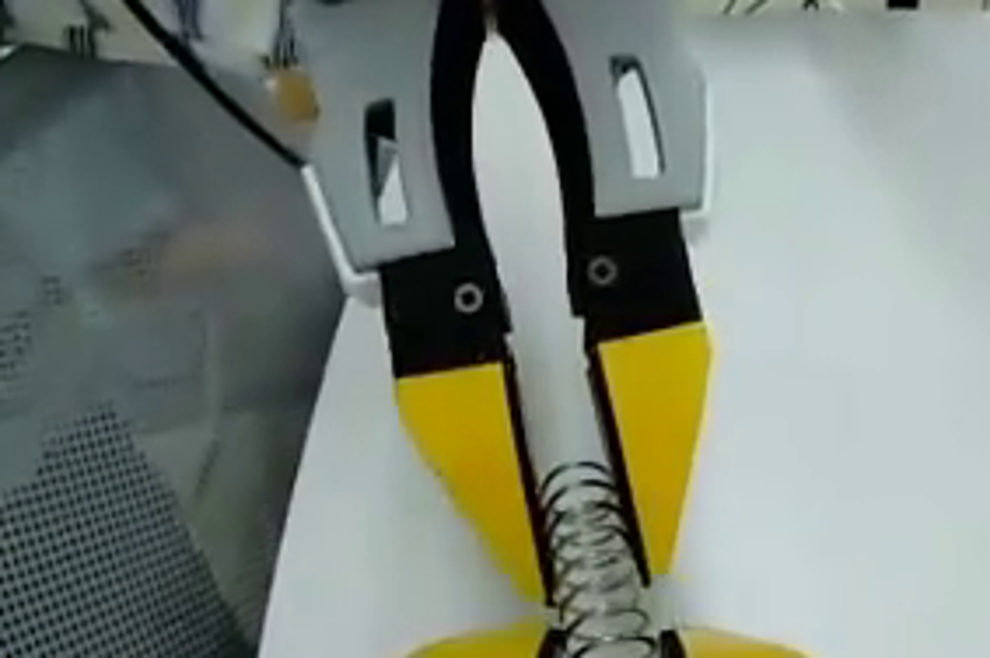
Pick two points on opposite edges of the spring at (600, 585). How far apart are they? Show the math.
Actual span: about 1.6 cm
Edges: (554, 594), (640, 579)
Span in pixels = sqrt((640 - 554)^2 + (594 - 579)^2) = 87 px
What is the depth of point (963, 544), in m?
0.202
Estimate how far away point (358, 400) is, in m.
0.276
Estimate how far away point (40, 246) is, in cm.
22.1
